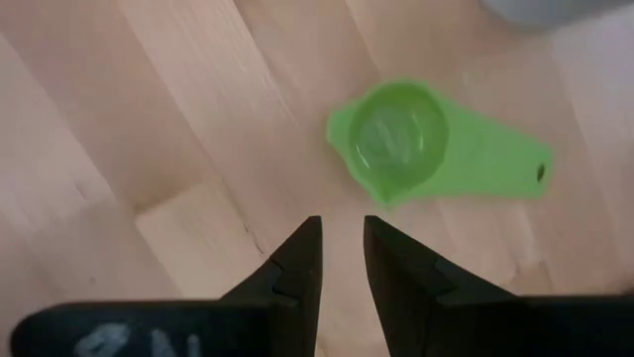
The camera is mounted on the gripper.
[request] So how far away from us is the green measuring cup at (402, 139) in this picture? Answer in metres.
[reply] 0.156 metres.
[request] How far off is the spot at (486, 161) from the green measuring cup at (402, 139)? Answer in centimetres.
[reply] Somewhere around 4.2 centimetres.
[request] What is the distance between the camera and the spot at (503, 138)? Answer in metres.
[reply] It's about 0.157 metres away.
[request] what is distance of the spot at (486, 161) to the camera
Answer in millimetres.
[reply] Depth: 155 millimetres.
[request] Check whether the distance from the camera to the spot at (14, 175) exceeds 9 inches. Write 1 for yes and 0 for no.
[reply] 0
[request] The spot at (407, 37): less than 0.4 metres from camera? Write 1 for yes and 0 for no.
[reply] 1
